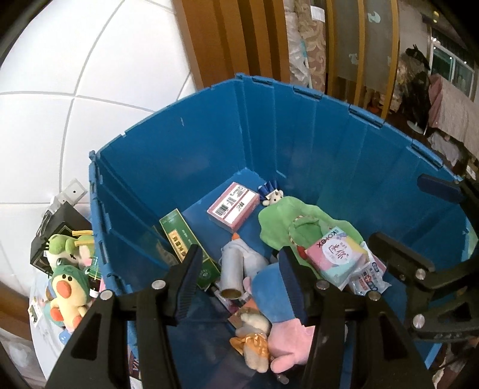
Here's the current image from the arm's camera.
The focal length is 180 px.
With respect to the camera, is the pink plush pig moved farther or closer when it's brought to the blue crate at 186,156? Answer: farther
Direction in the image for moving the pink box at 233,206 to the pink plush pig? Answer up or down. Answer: down
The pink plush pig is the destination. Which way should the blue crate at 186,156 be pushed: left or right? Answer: right
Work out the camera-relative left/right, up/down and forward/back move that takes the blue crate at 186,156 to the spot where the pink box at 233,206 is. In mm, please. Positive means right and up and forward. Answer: +119, -126, +16
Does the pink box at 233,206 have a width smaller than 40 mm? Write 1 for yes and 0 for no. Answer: 0
